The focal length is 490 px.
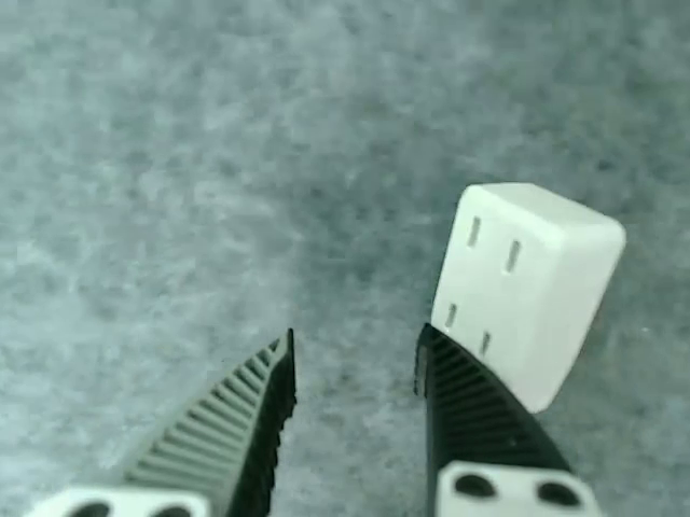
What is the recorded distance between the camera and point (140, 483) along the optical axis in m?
0.078

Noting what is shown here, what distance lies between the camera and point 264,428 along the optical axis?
0.311 feet

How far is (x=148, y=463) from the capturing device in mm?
81

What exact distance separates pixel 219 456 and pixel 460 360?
2.16 inches

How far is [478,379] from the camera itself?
0.102 m

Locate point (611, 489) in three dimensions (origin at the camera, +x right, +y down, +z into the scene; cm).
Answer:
(9.4, 8.0, 16.7)

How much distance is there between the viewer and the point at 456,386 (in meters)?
0.100

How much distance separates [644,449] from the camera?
154mm

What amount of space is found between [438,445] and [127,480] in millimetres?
51

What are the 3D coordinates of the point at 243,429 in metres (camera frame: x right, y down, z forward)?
(-0.017, 0.032, 0.089)

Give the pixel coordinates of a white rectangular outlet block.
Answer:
(539, 281)

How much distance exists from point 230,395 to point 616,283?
0.095 metres

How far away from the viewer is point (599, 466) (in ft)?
0.524

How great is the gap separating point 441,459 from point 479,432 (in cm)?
1.1

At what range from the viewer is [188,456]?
0.272 ft
